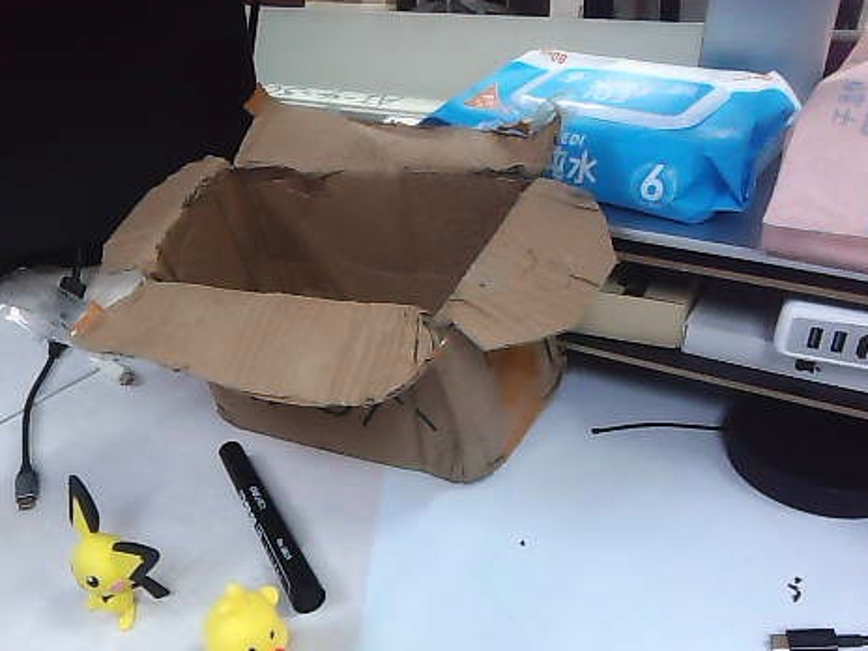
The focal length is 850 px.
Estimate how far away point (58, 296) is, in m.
0.690
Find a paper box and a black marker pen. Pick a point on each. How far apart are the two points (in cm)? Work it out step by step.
Paper box: at (365, 283), depth ≈ 53.6 cm
Black marker pen: at (296, 573), depth ≈ 43.3 cm
Offset in the image plane ≈ 17.1 cm
Depth offset = 53.6 − 43.3 = 10.3 cm
Total distance = √(offset in the image plane² + depth offset²) = √(17.1² + 10.3²) = 20.0 cm
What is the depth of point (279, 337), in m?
0.416
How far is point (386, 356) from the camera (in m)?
0.388
